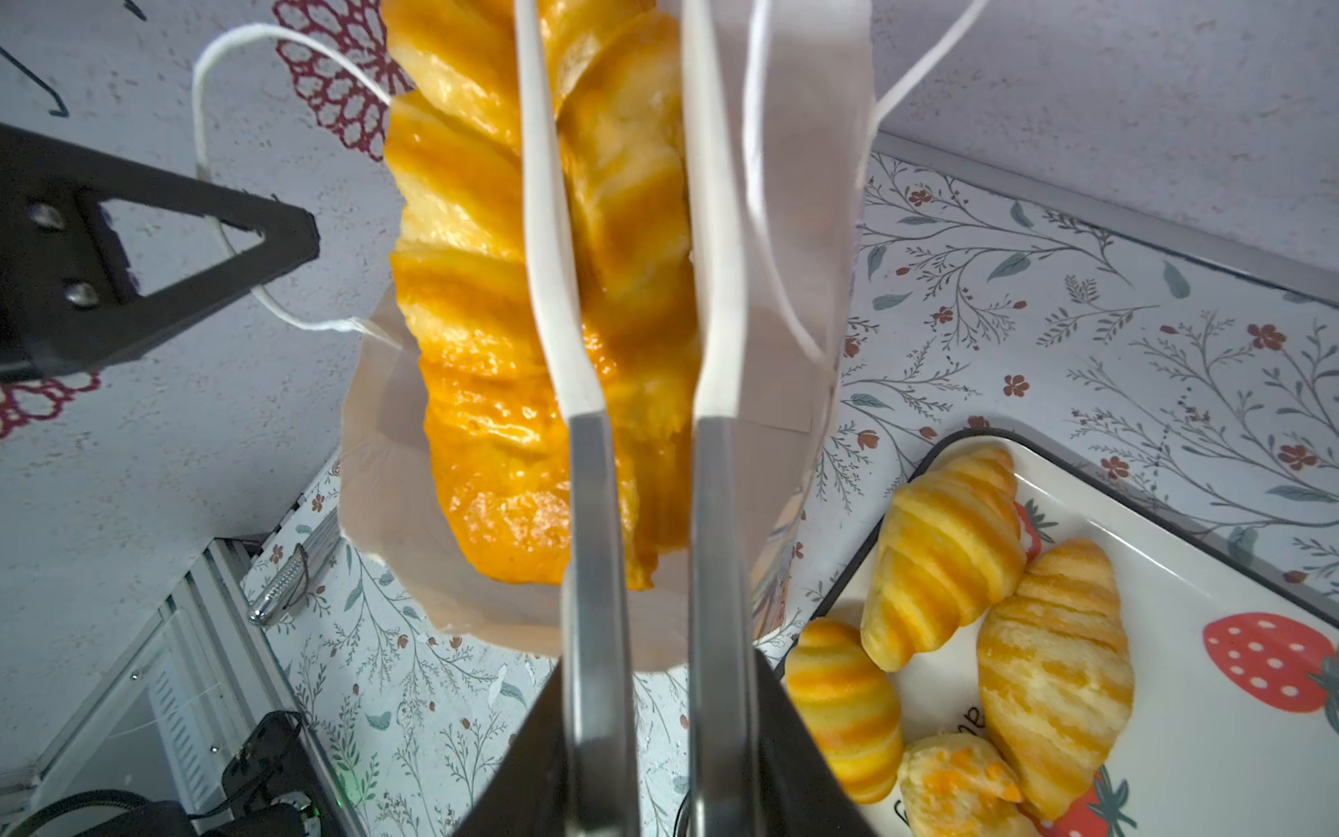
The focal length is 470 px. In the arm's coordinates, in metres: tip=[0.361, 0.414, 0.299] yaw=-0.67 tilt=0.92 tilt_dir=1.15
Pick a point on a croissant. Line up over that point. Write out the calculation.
Croissant: pixel (1053, 646)
Going straight down, the gripper lands at: (659, 675)
Gap right in the picture: about 0.150 m
Gap up in the picture: about -0.002 m
Picture right, in the arm's axes = (cos(yaw), sin(yaw)) = (cos(-0.67), sin(-0.67)) = (0.784, -0.621)
Picture up, in the arm's axes = (-sin(yaw), cos(yaw)) = (0.621, 0.784)
Move = gap right * picture right + gap up * picture up = 0.150 * (0.784, -0.621) + (-0.002) * (0.621, 0.784) = (0.116, -0.095) m
Goal = tip + move = (0.361, 0.414) + (0.116, -0.095) = (0.477, 0.319) m
Length of the move = sqrt(0.116^2 + (-0.095)^2) = 0.150 m
Lined up before the move (within 0.02 m)? 0.150 >= 0.02, so no
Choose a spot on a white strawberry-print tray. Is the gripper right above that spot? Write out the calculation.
White strawberry-print tray: pixel (1220, 719)
Going straight down, the gripper lands at: (659, 675)
Gap right in the picture: about 0.234 m
Gap up in the picture: about -0.038 m
Picture right, in the arm's axes = (cos(yaw), sin(yaw)) = (cos(-0.67), sin(-0.67)) = (0.784, -0.621)
Picture up, in the arm's axes = (-sin(yaw), cos(yaw)) = (0.621, 0.784)
Move = gap right * picture right + gap up * picture up = 0.234 * (0.784, -0.621) + (-0.038) * (0.621, 0.784) = (0.160, -0.175) m
Goal = tip + move = (0.361, 0.414) + (0.160, -0.175) = (0.521, 0.239) m
Length of the move = sqrt(0.160^2 + (-0.175)^2) = 0.237 m
Lined up (within 0.02 m)? 0.237 >= 0.02, so no
